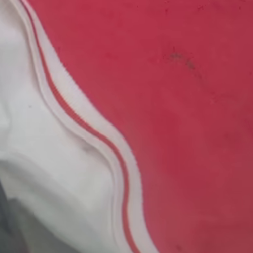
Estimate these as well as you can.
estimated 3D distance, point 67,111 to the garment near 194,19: 9.3 cm.
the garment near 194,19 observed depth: 21.8 cm.
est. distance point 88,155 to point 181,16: 9.4 cm.
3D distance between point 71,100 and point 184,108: 5.5 cm.
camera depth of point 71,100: 16.2 cm.
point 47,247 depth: 14.8 cm.
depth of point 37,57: 15.8 cm.
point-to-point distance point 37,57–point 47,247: 7.5 cm.
